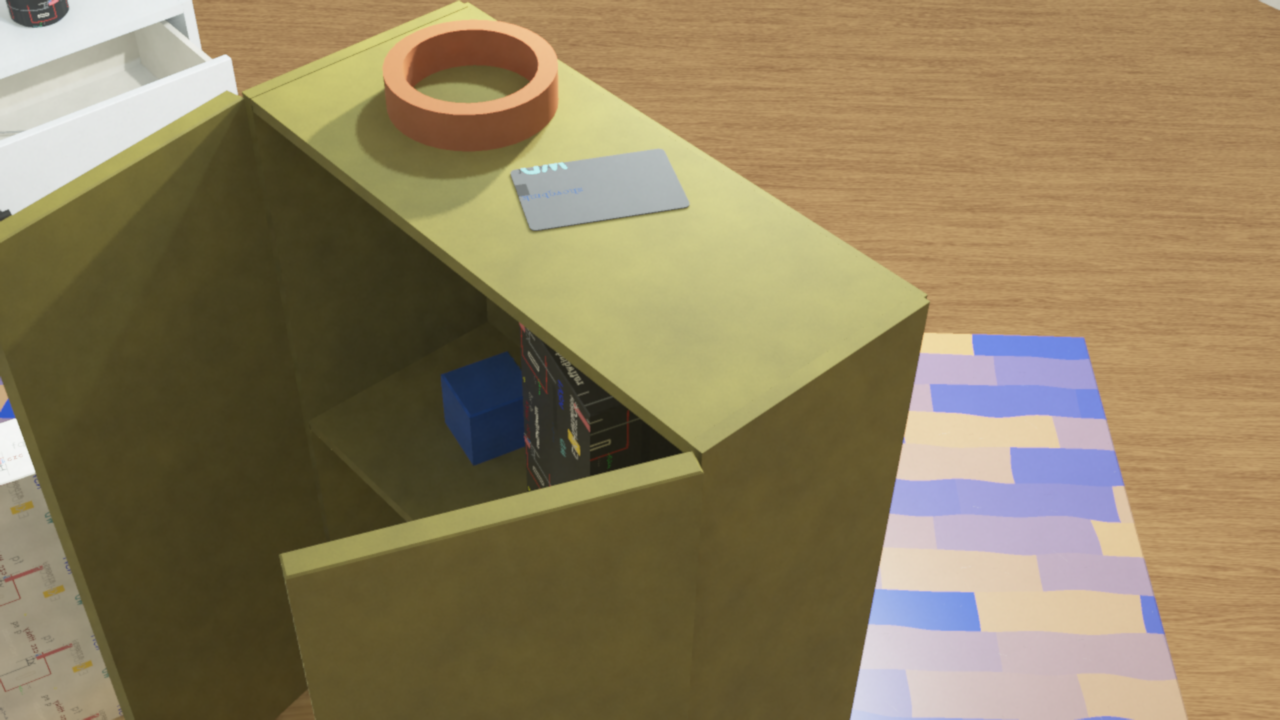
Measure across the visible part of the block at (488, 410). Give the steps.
Real size: about 6.3 cm
Endpoints: (472, 364), (503, 454)
Apparent size = sqrt((503 - 472)^2 + (454 - 364)^2) = 95 px
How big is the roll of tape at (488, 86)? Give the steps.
Real size: about 9.5 cm
Endpoints: (384, 86), (557, 86)
Apparent size = 557 - 384 = 173 px
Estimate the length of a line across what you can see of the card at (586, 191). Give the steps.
Real size: about 8.6 cm
Endpoints: (520, 201), (677, 178)
Apparent size = sqrt((677 - 520)^2 + (201 - 178)^2) = 159 px
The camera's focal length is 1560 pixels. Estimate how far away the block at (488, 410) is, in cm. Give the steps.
Depth = focal length * real size / apparent size = 1560 * 6.3 / 95 = 103.5 cm
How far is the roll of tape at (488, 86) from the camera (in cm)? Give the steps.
Depth = focal length * real size / apparent size = 1560 * 9.5 / 173 = 85.7 cm
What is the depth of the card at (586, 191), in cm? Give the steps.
Depth = focal length * real size / apparent size = 1560 * 8.6 / 159 = 84.4 cm
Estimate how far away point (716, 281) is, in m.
0.775
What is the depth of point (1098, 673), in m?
1.250
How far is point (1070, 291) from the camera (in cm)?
288.2
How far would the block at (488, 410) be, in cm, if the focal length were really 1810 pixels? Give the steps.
Depth = focal length * real size / apparent size = 1810 * 6.3 / 95 = 120.0 cm
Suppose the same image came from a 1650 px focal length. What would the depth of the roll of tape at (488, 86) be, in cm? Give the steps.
Depth = focal length * real size / apparent size = 1650 * 9.5 / 173 = 90.6 cm
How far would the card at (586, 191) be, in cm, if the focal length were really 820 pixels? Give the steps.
Depth = focal length * real size / apparent size = 820 * 8.6 / 159 = 44.4 cm
